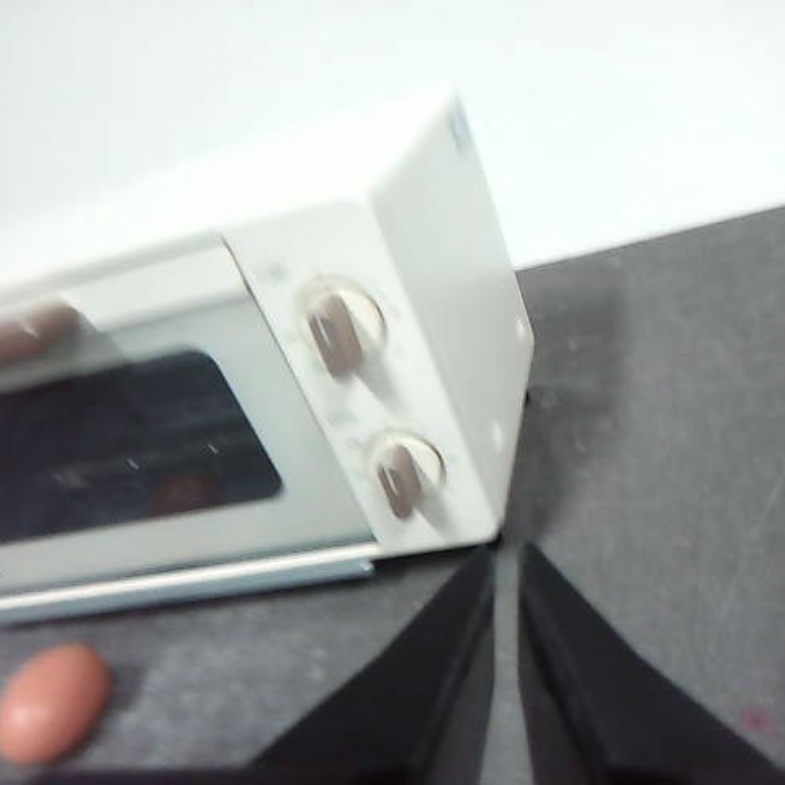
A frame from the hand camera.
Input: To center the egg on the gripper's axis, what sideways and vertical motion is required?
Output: Left 21.3 cm, down 19.2 cm.
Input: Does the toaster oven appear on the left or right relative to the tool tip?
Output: Left.
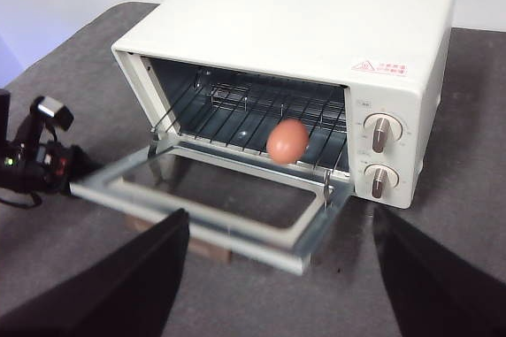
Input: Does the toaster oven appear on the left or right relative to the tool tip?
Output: Left.
